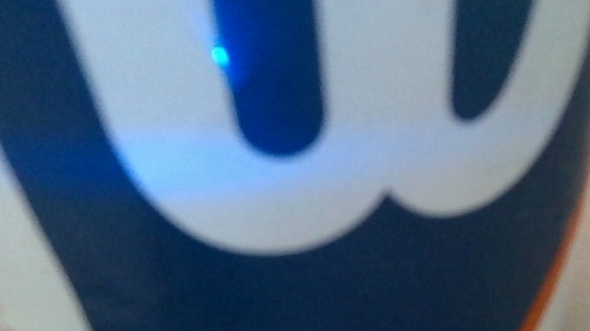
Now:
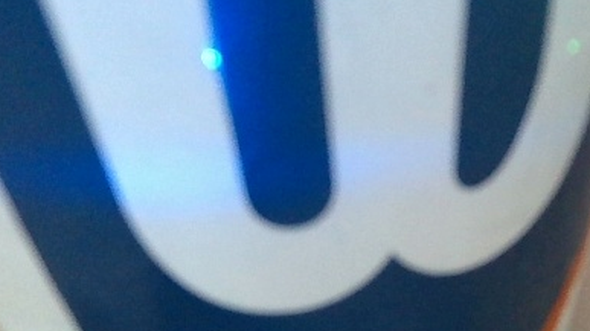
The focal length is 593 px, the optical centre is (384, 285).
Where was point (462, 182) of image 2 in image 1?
moved
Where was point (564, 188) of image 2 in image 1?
moved
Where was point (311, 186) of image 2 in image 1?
moved
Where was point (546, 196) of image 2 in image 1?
moved
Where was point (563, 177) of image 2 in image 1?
moved
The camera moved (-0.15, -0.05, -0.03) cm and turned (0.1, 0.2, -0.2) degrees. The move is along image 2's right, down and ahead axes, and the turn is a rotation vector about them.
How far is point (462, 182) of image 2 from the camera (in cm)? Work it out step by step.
In image 1: it moved, so can't triangulate
Depth by eye ≈ 6.7 cm
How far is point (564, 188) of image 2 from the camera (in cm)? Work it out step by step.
In image 1: it moved, so can't triangulate
Depth by eye ≈ 7.5 cm
